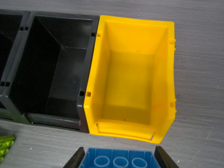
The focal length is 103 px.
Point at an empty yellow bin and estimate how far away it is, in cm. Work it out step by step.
Position in the image: (169, 79)
Edge pixels: (89, 71), (173, 84)
Span in the image = sqrt((173 - 89)^2 + (84 - 71)^2) = 85 px
True span: about 11.9 cm
Depth = focal length * true span / span in the image = 103 * 11.9 / 85 = 14.4 cm
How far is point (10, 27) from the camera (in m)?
0.200
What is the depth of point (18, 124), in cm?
22.0
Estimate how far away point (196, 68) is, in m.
0.232
